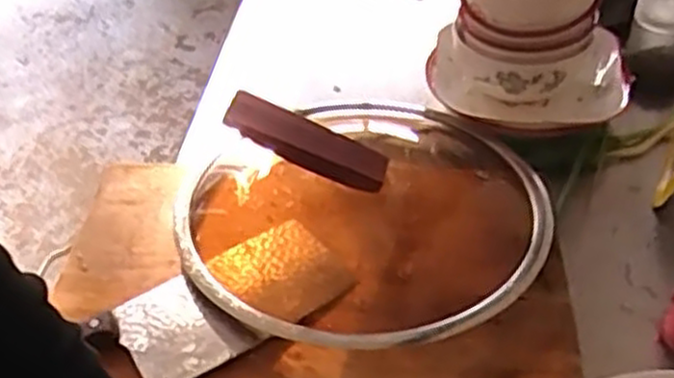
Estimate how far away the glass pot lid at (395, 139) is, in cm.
69.4
